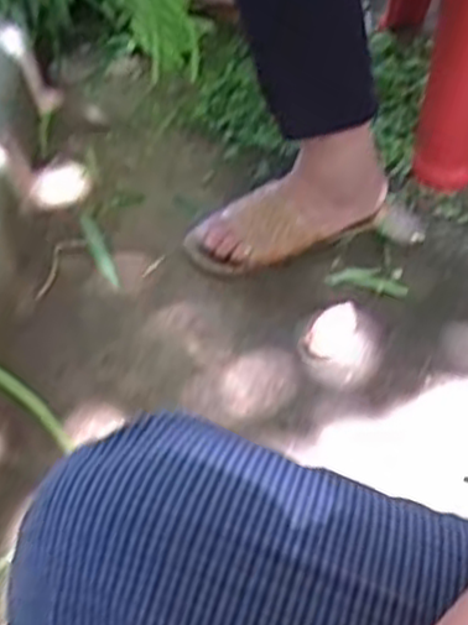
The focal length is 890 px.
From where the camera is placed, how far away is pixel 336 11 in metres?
0.84

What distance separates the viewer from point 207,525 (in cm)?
26.0

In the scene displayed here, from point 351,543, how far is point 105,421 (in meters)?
0.61

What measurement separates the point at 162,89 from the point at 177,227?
236mm

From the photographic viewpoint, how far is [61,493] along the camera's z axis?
27.8 cm

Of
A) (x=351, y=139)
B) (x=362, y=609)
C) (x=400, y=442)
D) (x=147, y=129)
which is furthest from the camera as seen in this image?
(x=147, y=129)

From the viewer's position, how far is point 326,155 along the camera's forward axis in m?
0.94

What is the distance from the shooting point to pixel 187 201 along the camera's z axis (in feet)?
3.43

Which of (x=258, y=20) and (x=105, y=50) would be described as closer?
(x=258, y=20)

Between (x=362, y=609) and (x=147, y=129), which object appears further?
(x=147, y=129)

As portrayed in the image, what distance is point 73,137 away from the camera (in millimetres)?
1121

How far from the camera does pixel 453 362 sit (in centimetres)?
90.2

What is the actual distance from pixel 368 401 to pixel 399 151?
15.09 inches

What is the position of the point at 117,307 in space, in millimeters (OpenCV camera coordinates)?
(-123, -5, 952)

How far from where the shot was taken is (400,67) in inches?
47.97

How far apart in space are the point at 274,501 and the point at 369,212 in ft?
2.57

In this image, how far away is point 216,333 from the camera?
0.93 meters

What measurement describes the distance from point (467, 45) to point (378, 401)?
458 mm

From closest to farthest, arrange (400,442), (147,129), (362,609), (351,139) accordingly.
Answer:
(362,609) < (400,442) < (351,139) < (147,129)

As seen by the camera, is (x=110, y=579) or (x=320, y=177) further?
(x=320, y=177)

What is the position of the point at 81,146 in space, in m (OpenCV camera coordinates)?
(-0.188, -0.204, 1.108)

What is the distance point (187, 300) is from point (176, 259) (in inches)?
2.23

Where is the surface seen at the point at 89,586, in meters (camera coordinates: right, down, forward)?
(-0.041, 0.077, 0.256)
